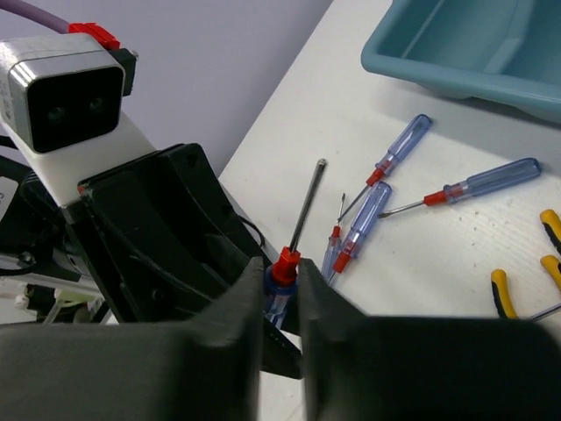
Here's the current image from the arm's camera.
<question>To shift a digital zoom from framing the blue screwdriver seen at x=519, y=171 to framing the blue-and-red screwdriver seen at x=422, y=123, which horizontal direction must the view pan in the image, left or right?</question>
<answer>left</answer>
<question>Should I tell a person facing the camera to turn to their right from the blue-and-red screwdriver seen at x=422, y=123 to find the blue screwdriver seen at x=519, y=171?</question>
<answer>no</answer>
